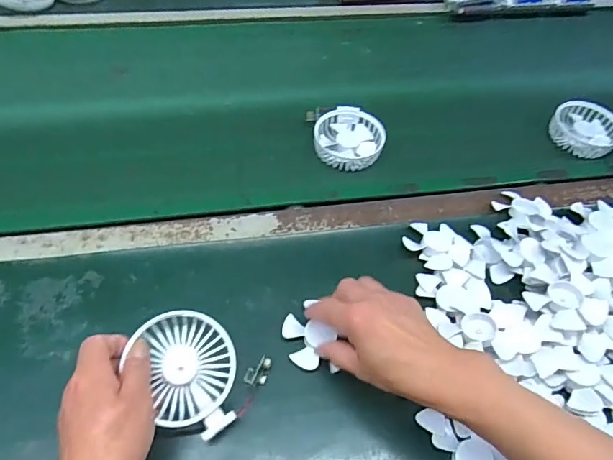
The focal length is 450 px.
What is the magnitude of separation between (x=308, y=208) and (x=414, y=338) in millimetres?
233

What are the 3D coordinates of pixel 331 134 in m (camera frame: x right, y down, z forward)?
(0.033, -0.126, 0.587)

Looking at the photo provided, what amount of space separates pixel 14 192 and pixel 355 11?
608 mm

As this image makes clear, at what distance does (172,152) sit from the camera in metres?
0.618

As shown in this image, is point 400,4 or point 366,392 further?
point 400,4

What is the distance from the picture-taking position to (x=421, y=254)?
0.494 meters

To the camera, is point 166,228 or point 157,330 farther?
point 166,228

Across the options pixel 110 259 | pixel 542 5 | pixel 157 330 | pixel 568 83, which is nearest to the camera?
pixel 157 330

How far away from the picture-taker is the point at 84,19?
735 millimetres

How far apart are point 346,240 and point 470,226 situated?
151mm

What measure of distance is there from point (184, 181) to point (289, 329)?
0.288 metres

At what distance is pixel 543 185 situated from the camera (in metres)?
0.588

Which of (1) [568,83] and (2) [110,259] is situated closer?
(2) [110,259]

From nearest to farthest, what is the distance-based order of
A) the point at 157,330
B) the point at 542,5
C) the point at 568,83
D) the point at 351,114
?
1. the point at 157,330
2. the point at 351,114
3. the point at 568,83
4. the point at 542,5

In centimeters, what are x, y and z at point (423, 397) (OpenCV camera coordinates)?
(8.6, 12.3, 33.0)

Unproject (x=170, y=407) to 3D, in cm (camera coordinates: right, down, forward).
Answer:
(-11.6, 15.2, 38.3)

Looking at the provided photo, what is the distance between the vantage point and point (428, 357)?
0.333 metres

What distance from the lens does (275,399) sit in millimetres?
408

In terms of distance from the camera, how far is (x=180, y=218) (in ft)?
1.683

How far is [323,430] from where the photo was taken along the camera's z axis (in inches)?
15.62

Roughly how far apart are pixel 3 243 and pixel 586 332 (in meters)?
0.598

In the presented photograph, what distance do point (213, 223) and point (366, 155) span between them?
0.210 m

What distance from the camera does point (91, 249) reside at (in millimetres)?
481
